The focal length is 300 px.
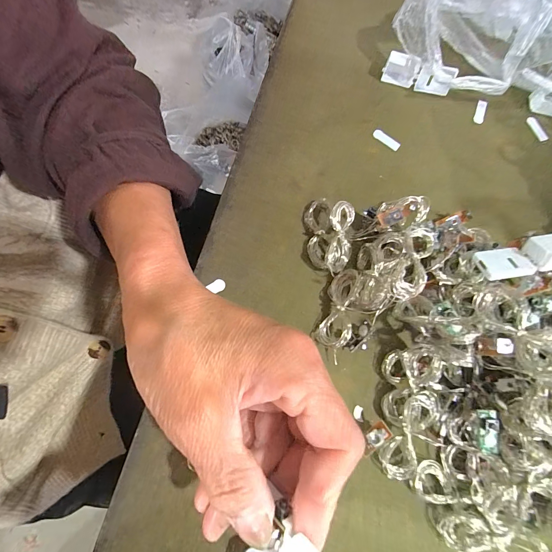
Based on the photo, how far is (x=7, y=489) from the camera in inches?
10.08

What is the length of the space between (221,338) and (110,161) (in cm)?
13.4

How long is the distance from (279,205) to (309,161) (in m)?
0.04

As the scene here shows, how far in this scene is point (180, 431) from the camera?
4.42 inches

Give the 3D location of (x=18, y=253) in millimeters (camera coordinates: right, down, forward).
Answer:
(-211, -18, 244)

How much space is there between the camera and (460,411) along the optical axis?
0.559ft

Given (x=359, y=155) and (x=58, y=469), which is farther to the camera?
(x=58, y=469)

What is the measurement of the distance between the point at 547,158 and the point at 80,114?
1.136 feet

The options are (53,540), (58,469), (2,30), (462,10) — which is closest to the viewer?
(2,30)

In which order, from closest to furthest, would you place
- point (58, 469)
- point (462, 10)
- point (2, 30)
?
point (2, 30)
point (462, 10)
point (58, 469)

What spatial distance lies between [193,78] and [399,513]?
128.2cm

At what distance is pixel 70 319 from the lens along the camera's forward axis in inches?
10.70

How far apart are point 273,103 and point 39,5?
15.6 cm

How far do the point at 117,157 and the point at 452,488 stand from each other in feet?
0.92

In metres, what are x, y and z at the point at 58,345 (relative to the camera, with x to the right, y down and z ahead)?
(-0.191, 0.061, 0.262)

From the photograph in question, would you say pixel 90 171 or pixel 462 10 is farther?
pixel 462 10

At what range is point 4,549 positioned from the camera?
742mm

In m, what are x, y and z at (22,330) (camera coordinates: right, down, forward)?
(-0.205, 0.044, 0.241)

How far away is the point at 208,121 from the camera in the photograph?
0.84 metres

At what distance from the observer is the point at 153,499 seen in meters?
0.17

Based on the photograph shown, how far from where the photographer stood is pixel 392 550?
0.17m

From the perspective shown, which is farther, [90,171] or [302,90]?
[302,90]

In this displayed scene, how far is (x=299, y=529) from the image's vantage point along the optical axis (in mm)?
117
